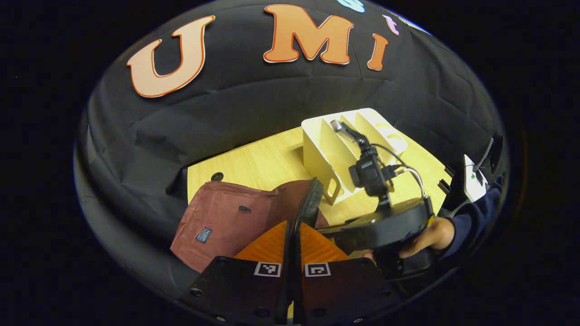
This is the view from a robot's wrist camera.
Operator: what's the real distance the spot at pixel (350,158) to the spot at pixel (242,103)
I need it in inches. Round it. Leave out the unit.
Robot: 16
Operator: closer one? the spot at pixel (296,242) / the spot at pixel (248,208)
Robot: spot at pixel (296,242)
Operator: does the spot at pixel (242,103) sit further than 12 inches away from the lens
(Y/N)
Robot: Y
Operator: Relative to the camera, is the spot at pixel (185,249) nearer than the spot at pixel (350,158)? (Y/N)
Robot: Y
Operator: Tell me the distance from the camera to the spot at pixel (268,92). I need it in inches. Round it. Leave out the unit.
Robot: 17
